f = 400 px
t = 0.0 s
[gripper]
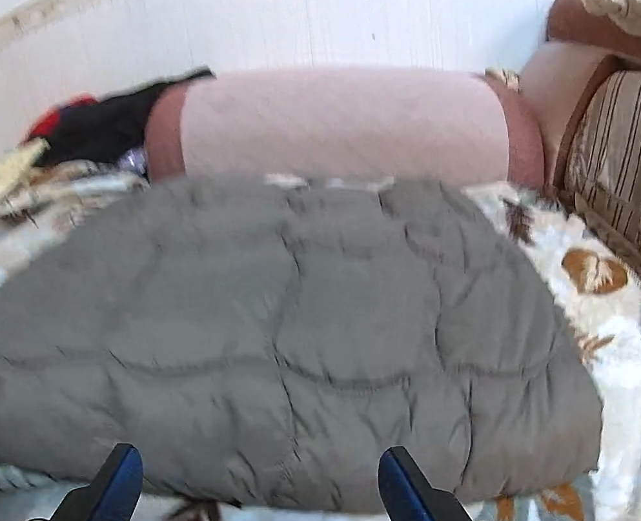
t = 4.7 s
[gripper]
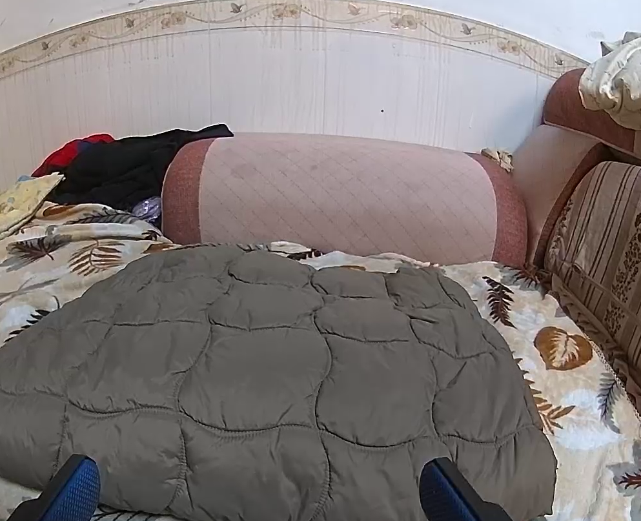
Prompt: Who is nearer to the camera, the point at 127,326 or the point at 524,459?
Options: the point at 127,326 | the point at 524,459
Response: the point at 524,459

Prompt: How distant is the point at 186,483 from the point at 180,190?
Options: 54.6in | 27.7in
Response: 27.7in

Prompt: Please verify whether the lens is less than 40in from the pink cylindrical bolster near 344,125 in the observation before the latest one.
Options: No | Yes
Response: Yes

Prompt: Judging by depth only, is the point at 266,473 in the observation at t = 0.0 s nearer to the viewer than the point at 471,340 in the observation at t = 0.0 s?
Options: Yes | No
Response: Yes

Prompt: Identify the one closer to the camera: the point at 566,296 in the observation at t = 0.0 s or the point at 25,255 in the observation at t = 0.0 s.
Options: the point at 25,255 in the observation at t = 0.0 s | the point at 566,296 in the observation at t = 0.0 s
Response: the point at 566,296 in the observation at t = 0.0 s

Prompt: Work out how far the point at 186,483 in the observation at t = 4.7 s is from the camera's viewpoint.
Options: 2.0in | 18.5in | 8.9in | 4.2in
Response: 8.9in

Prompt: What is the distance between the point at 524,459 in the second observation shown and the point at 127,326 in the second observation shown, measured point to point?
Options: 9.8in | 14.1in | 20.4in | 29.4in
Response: 14.1in

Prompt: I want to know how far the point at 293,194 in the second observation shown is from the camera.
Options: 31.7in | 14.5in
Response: 31.7in

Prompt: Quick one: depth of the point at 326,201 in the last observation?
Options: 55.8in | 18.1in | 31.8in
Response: 31.8in

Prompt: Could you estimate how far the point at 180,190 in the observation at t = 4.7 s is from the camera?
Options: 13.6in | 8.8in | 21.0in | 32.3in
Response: 32.3in

